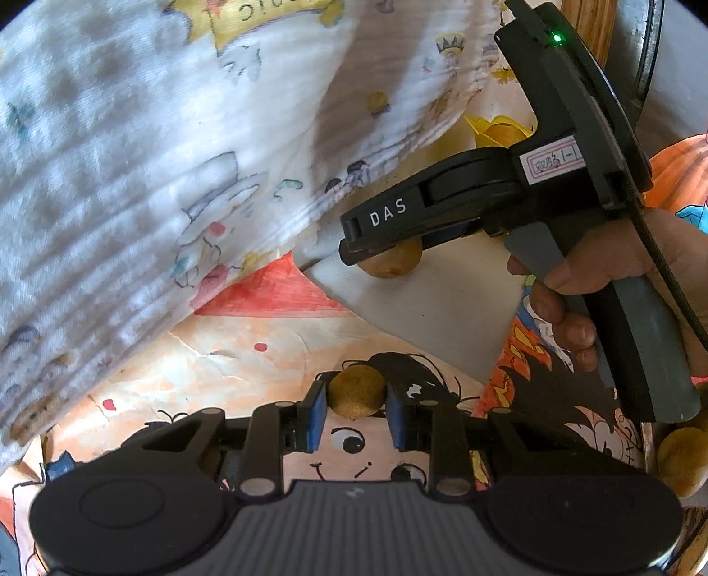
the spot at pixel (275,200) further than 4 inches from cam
yep

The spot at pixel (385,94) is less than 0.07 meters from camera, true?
nope

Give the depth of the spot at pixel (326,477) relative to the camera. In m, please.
0.134 meters

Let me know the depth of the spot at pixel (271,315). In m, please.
0.198 meters

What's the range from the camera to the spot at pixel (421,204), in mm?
123 millimeters

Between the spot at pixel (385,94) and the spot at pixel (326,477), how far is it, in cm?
21.0 centimeters

